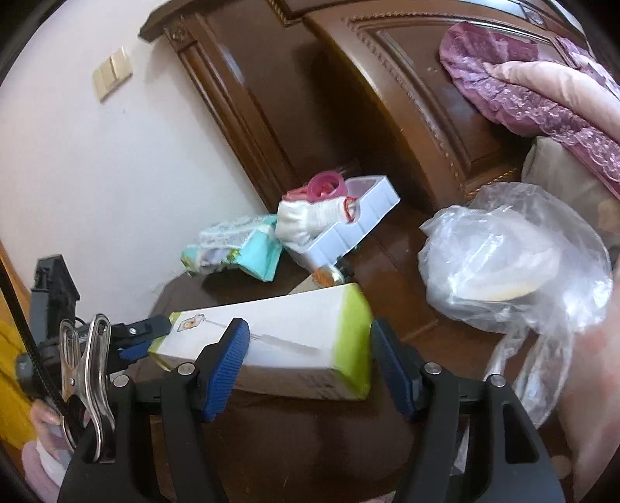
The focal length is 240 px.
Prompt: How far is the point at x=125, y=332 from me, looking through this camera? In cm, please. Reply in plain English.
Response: The camera is 14.4 centimeters from the point at x=125, y=332.

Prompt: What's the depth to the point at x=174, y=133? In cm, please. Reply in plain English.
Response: Depth: 31.8 centimeters.

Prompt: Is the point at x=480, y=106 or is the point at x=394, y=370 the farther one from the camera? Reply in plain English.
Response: Looks like the point at x=480, y=106.

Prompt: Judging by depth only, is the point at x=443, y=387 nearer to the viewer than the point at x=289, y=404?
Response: Yes

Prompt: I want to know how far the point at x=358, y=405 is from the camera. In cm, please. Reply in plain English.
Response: That's 11.0 centimeters.

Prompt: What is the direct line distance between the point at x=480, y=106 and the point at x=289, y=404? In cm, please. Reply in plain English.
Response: Approximately 35.0 centimeters.

